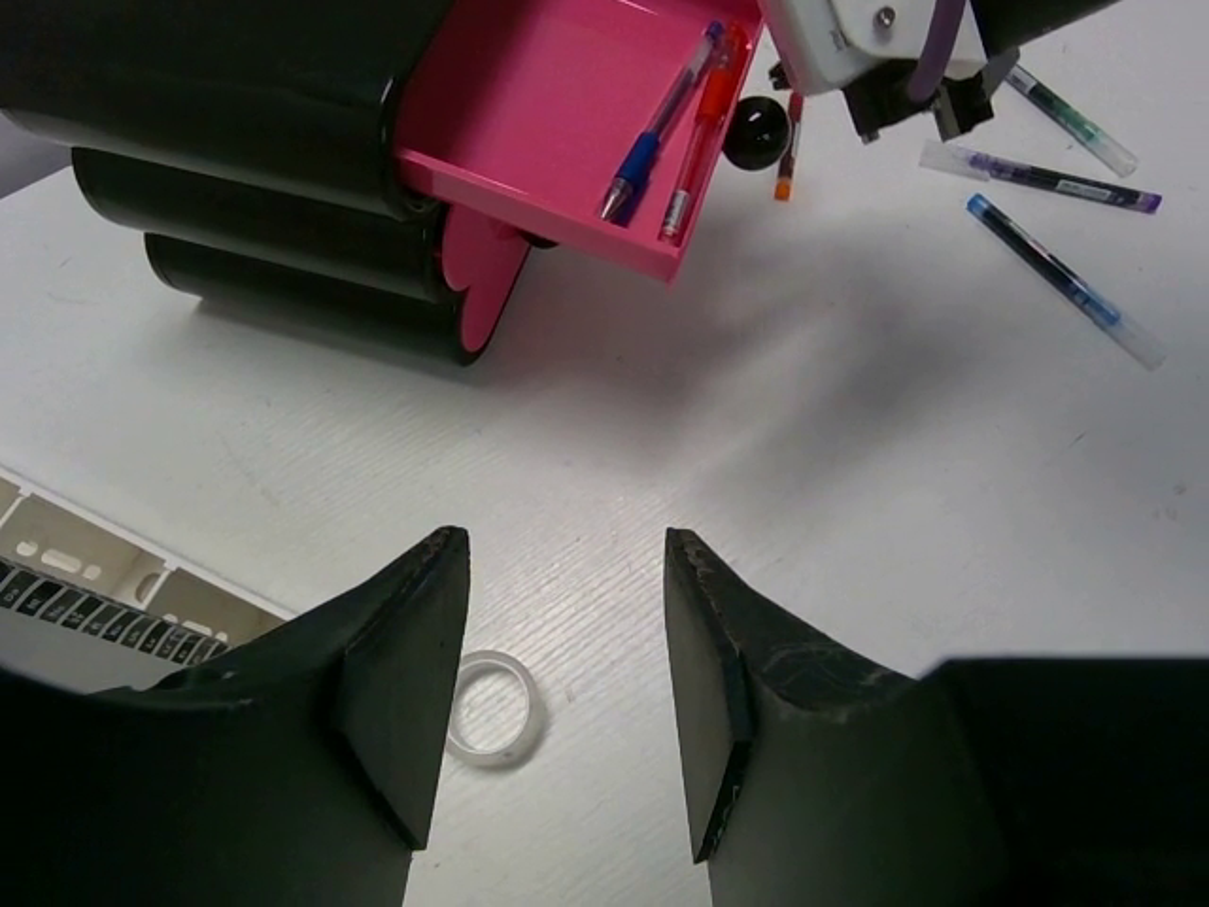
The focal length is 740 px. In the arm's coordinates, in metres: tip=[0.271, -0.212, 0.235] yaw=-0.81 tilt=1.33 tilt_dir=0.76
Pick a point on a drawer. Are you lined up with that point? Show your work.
Drawer: at (531, 95)
Going straight down, the gripper lands at: (595, 699)
Error right in the image: about -0.024 m
Error up in the image: about 0.241 m
Image right, in the arm's axes = (cos(yaw), sin(yaw)) = (cos(-0.81), sin(-0.81)) = (0.689, -0.724)
Image up, in the arm's axes = (-sin(yaw), cos(yaw)) = (0.724, 0.689)
Move = error right * image right + error up * image up = -0.024 * (0.689, -0.724) + 0.241 * (0.724, 0.689) = (0.158, 0.183) m
New position = tip + move = (0.271, -0.212) + (0.158, 0.183) = (0.429, -0.029) m
Length of the move = sqrt(0.158^2 + 0.183^2) = 0.242 m
Lined up (within 0.02 m)? 0.242 >= 0.02, so no
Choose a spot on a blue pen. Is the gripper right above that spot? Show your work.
Blue pen: at (1106, 316)
Going straight down, the gripper lands at: (595, 699)
Error right in the image: about 0.293 m
Error up in the image: about 0.207 m
Image right, in the arm's axes = (cos(yaw), sin(yaw)) = (cos(-0.81), sin(-0.81)) = (0.689, -0.724)
Image up, in the arm's axes = (-sin(yaw), cos(yaw)) = (0.724, 0.689)
Move = error right * image right + error up * image up = 0.293 * (0.689, -0.724) + 0.207 * (0.724, 0.689) = (0.352, -0.070) m
New position = tip + move = (0.271, -0.212) + (0.352, -0.070) = (0.623, -0.282) m
Length of the move = sqrt(0.352^2 + (-0.070)^2) = 0.359 m
Lined up (within 0.02 m)? 0.359 >= 0.02, so no
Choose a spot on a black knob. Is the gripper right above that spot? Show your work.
Black knob: at (758, 136)
Going straight down, the gripper lands at: (595, 699)
Error right in the image: about 0.074 m
Error up in the image: about 0.213 m
Image right, in the arm's axes = (cos(yaw), sin(yaw)) = (cos(-0.81), sin(-0.81)) = (0.689, -0.724)
Image up, in the arm's axes = (-sin(yaw), cos(yaw)) = (0.724, 0.689)
Move = error right * image right + error up * image up = 0.074 * (0.689, -0.724) + 0.213 * (0.724, 0.689) = (0.205, 0.093) m
New position = tip + move = (0.271, -0.212) + (0.205, 0.093) = (0.476, -0.119) m
Length of the move = sqrt(0.205^2 + 0.093^2) = 0.225 m
Lined up (within 0.02 m)? 0.225 >= 0.02, so no
